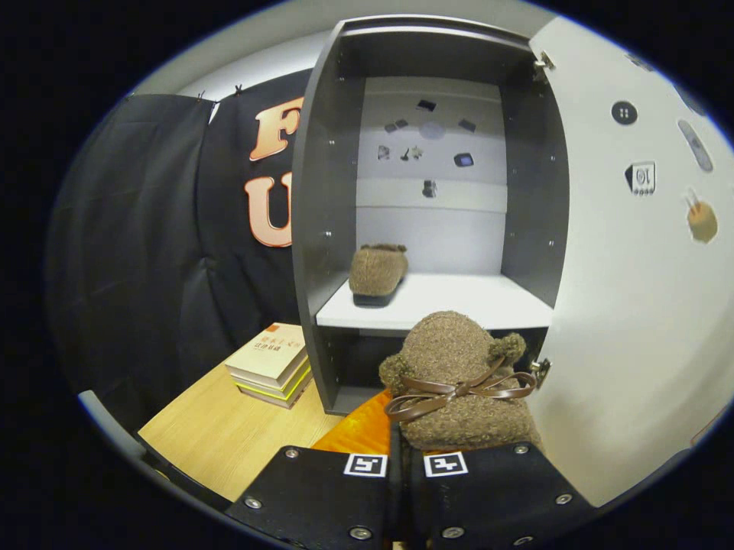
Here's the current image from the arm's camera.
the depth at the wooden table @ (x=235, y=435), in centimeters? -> Roughly 38.3 cm.
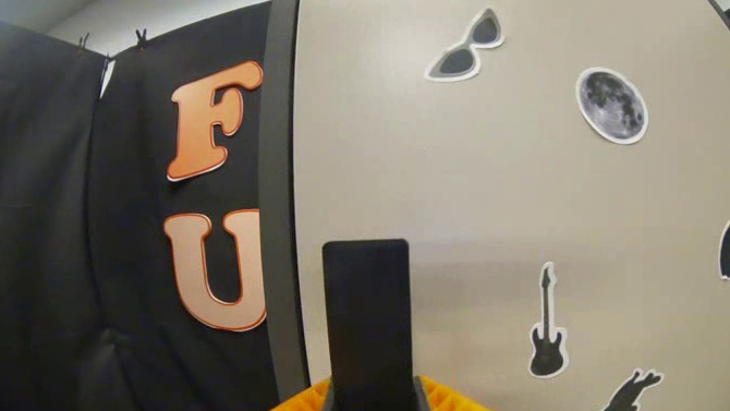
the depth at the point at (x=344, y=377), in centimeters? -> Roughly 11.9 cm.
